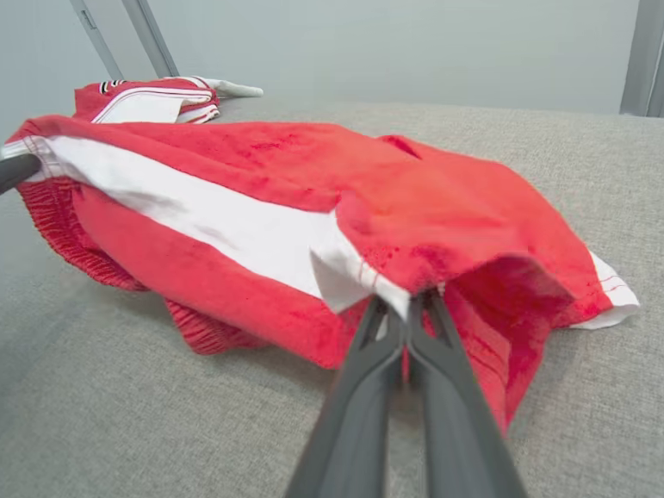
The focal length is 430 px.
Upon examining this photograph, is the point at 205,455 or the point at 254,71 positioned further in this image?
the point at 254,71

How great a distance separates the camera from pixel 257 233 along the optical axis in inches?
7.50

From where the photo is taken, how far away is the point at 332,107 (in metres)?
0.472

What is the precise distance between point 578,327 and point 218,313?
15.8 centimetres

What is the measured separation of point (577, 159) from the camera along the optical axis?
0.279 meters

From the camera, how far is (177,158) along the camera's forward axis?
8.68 inches

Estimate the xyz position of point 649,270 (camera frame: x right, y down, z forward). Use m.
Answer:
(0.157, 0.010, 0.191)

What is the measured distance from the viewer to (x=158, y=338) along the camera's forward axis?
24.8 centimetres

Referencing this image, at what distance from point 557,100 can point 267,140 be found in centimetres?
56.8

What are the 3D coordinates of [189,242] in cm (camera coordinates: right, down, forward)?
(-6.3, -0.3, 20.4)

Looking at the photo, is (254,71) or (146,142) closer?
(146,142)

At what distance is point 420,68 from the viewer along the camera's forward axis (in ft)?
2.343

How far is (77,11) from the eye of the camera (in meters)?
0.897

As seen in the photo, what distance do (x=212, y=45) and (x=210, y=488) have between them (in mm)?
966

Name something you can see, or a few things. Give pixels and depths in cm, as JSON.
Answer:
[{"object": "garment", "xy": [321, 193], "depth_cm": 18.7}]

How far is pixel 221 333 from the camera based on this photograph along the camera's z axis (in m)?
0.214

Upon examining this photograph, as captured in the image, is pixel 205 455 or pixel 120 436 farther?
pixel 120 436

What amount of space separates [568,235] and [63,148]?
0.857 ft
